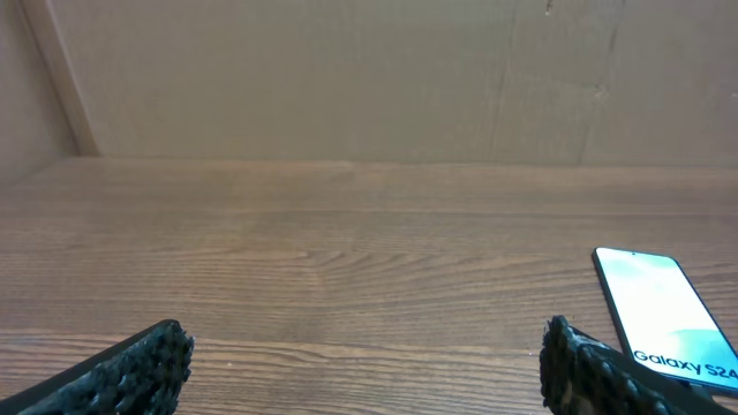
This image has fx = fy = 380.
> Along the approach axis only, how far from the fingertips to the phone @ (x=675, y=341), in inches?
5.7
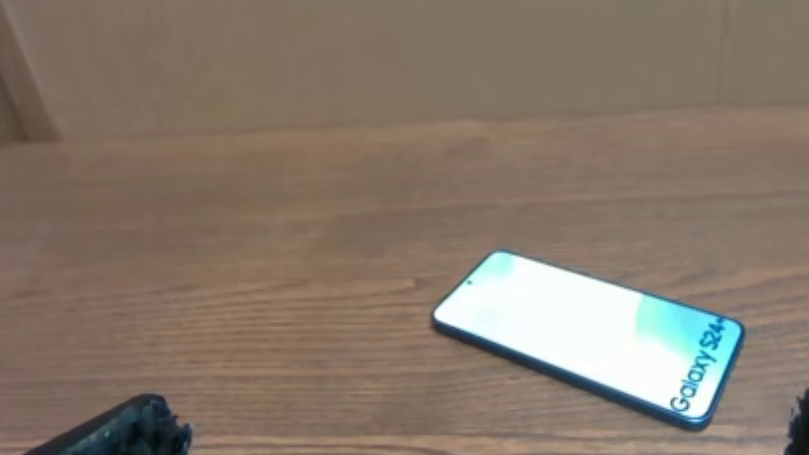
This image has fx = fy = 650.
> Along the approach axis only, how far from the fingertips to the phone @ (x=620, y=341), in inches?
7.8
